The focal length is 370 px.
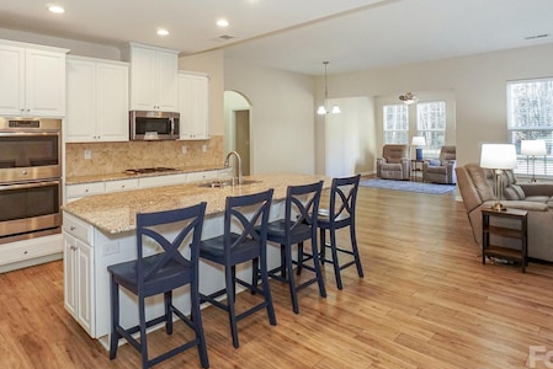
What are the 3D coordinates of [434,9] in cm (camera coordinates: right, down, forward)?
(189, -212, 442)

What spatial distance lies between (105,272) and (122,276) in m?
0.31

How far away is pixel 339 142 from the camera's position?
1076cm

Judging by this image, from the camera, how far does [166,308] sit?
2.60 meters

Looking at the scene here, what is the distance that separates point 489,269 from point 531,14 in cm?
330

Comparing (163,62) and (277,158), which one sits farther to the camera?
(277,158)

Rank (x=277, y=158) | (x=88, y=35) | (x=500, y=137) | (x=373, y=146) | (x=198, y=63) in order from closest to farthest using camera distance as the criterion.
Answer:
1. (x=88, y=35)
2. (x=198, y=63)
3. (x=500, y=137)
4. (x=277, y=158)
5. (x=373, y=146)

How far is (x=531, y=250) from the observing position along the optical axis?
4.06m

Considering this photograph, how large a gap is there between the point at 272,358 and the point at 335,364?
38 cm

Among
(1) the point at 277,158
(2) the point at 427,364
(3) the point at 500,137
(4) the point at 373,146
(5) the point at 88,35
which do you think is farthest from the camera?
(4) the point at 373,146

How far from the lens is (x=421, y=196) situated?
8253 millimetres

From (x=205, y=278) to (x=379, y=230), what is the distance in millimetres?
3139

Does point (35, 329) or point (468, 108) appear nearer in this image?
point (35, 329)

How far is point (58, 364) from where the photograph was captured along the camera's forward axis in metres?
2.31

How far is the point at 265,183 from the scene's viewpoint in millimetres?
3651

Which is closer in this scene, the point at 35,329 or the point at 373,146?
the point at 35,329

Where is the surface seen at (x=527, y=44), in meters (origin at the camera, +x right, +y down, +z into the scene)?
(4.30, -2.42, 6.41)

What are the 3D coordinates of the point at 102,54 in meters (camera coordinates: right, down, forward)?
(-2.39, -1.79, 4.92)

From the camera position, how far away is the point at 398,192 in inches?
343

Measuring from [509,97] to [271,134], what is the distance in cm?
466

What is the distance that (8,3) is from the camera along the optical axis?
3299mm

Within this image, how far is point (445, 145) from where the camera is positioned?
1120 cm

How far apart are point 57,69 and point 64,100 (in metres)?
0.34
